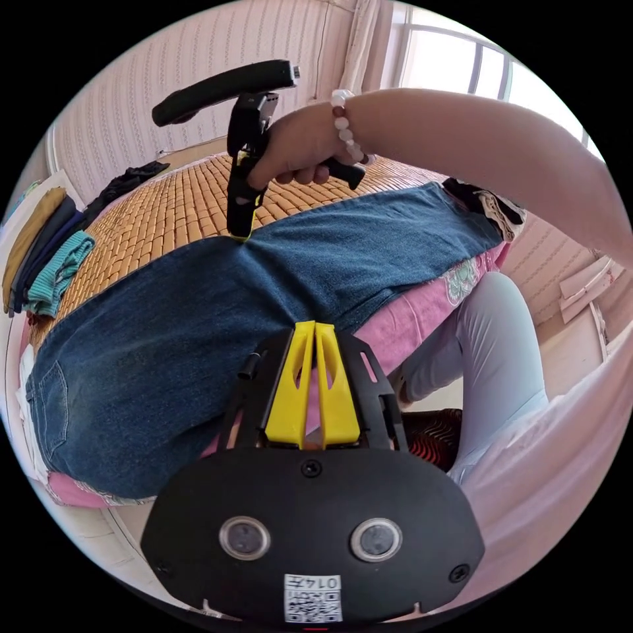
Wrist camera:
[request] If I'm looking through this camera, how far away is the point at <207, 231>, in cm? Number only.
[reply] 27
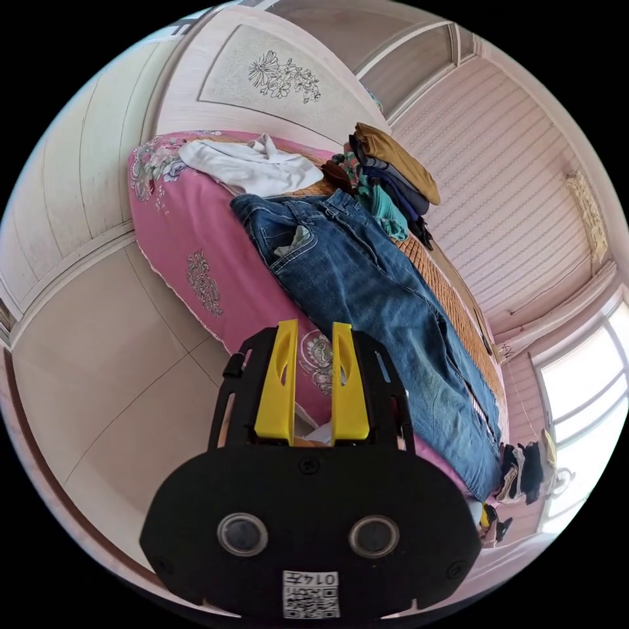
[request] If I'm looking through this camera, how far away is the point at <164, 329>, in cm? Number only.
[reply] 57
